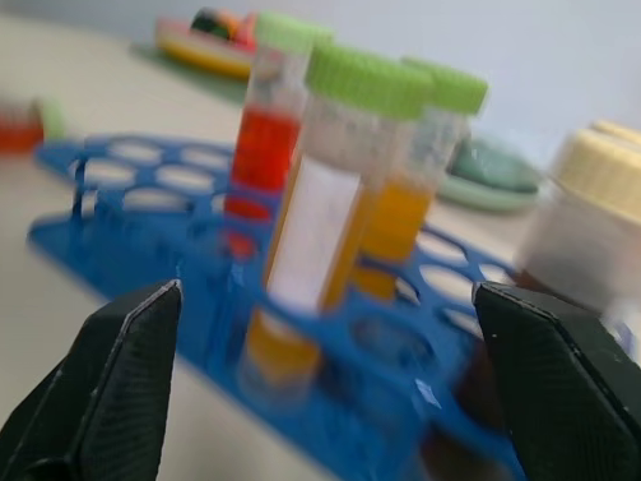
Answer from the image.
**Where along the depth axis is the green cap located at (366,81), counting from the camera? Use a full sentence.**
The range from the camera to the green cap located at (366,81) is 13.3 centimetres.

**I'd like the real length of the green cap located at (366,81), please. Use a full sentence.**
In the real world, the longest dimension of the green cap located at (366,81) is about 3.6 centimetres.

